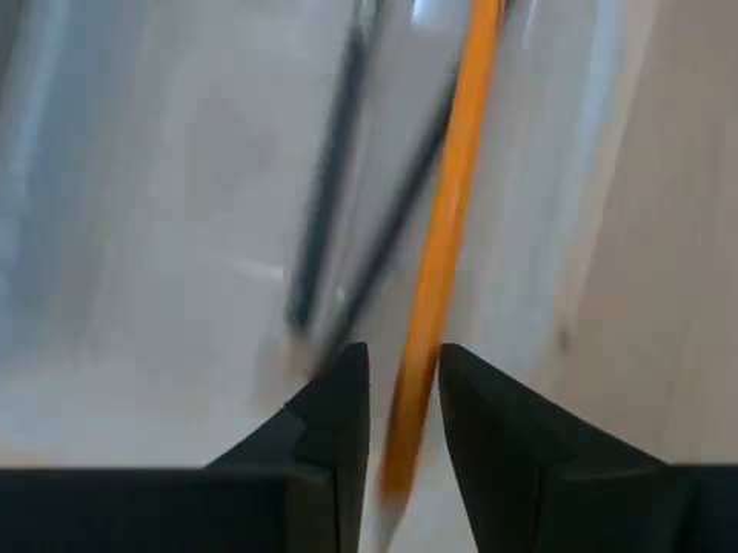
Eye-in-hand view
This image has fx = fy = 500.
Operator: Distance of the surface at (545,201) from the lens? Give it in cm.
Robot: about 13.6 centimeters
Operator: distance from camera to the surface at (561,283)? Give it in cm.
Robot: about 13.3 centimeters
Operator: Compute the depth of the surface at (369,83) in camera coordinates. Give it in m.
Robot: about 0.142 meters
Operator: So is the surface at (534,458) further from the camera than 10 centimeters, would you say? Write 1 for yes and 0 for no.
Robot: 0
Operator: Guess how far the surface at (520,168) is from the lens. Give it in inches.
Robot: about 5.4 inches
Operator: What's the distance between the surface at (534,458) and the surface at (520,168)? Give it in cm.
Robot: about 9.5 centimeters
